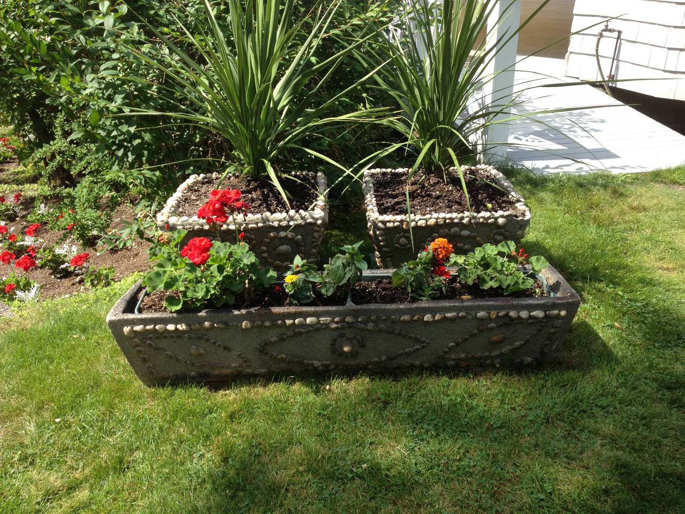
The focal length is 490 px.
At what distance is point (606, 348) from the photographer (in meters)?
2.27

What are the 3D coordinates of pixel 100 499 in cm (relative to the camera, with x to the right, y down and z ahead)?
(-83, 84, 171)

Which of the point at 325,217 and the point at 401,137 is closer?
the point at 325,217

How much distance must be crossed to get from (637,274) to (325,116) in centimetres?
213

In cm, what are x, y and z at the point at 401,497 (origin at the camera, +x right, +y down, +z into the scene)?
(20, 81, 167)

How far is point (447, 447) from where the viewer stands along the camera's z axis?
183cm

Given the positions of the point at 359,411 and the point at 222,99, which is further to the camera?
the point at 222,99

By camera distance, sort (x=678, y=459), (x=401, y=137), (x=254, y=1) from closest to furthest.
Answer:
(x=678, y=459) < (x=254, y=1) < (x=401, y=137)

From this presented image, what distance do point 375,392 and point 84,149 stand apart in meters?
3.13

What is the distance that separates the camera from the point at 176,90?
2559 millimetres

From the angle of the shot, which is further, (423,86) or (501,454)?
(423,86)

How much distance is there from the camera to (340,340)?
2.07 meters

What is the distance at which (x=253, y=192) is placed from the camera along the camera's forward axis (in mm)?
2613

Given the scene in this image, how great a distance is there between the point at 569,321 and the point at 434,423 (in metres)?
0.71

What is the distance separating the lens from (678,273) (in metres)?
2.84

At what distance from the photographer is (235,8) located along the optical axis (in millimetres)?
2260

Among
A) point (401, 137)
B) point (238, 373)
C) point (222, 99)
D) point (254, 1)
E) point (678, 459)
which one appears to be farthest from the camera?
point (401, 137)

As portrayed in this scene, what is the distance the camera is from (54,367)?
2334 millimetres

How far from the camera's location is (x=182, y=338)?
2041 millimetres

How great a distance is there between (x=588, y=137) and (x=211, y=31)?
3786 millimetres

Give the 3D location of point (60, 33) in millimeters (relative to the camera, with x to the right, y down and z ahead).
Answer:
(-1795, -1421, 3146)

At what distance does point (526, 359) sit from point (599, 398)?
1.02 ft

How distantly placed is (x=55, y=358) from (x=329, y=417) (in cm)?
140
